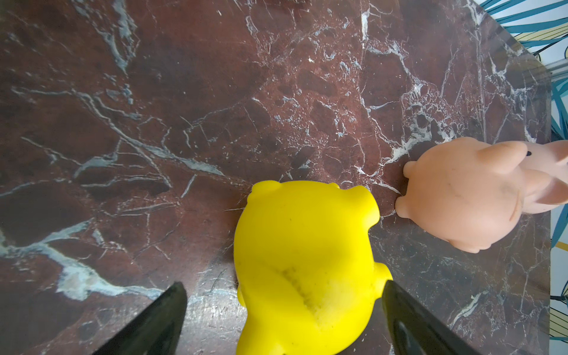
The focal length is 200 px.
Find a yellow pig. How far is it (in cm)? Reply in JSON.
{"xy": [304, 261], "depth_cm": 11.7}
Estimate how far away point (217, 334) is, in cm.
17.9
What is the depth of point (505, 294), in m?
0.393
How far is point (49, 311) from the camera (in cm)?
13.6
